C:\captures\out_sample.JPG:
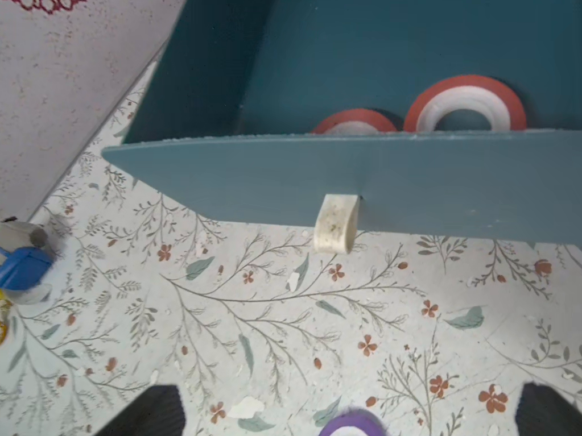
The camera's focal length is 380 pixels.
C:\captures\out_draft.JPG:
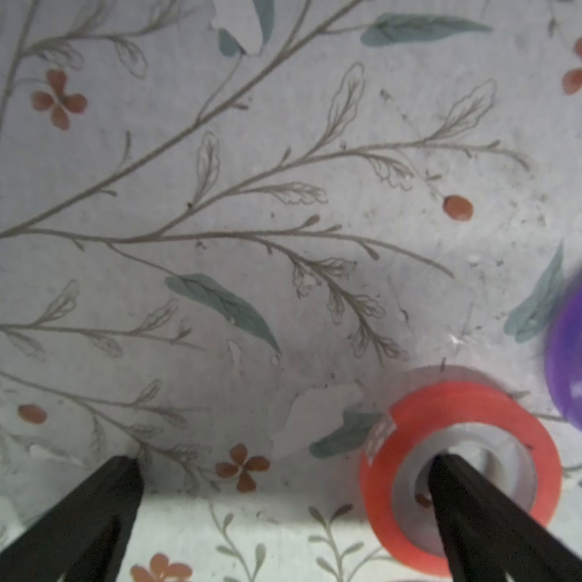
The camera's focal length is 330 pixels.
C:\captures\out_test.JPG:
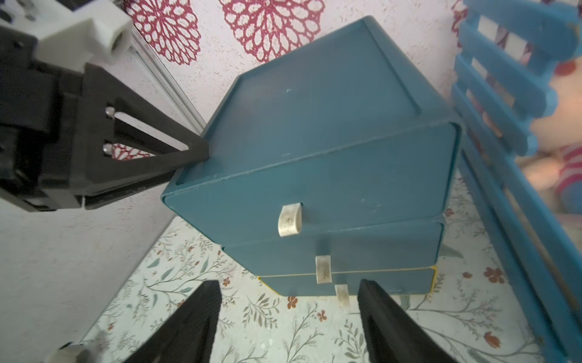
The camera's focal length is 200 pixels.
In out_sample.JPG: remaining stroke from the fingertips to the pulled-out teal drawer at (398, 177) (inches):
1.9
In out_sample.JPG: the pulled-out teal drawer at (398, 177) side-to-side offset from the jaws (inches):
0.6 right
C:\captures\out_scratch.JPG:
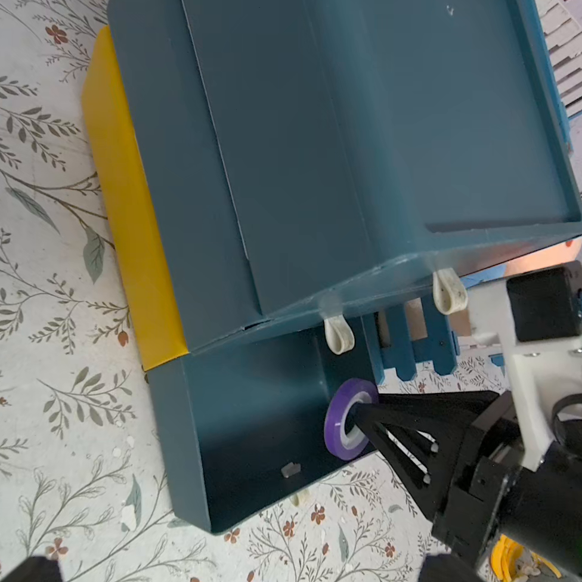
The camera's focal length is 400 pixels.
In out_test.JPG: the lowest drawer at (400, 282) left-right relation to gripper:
right
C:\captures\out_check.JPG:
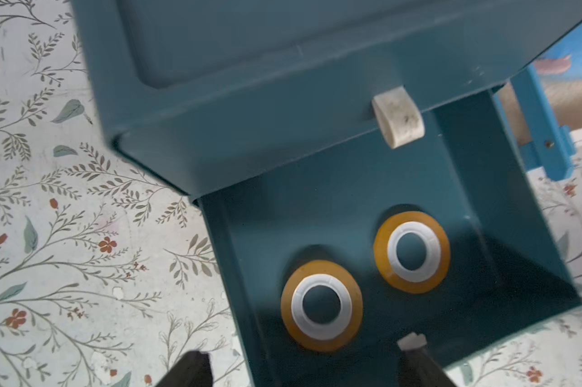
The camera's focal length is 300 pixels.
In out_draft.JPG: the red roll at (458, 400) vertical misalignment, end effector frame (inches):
0.9 up
